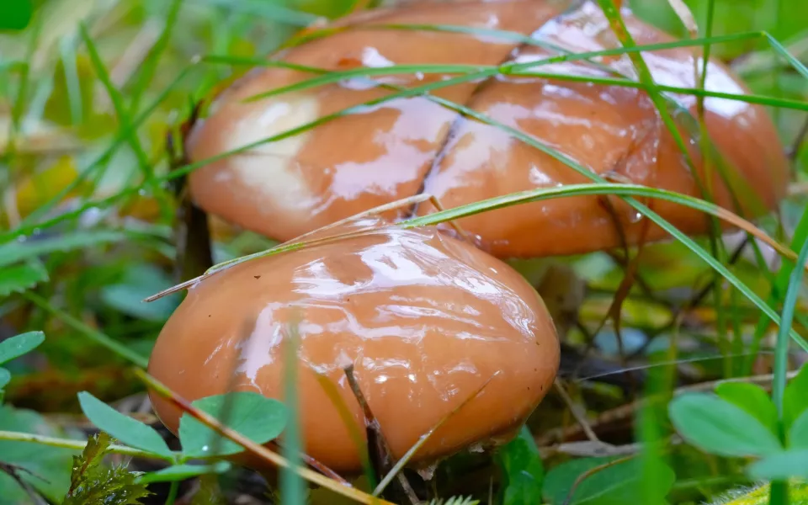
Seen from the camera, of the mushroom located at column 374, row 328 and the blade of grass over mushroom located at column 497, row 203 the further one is the blade of grass over mushroom.
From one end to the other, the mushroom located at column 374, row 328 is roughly five centimetres.
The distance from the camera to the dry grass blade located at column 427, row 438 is thirteen centimetres.
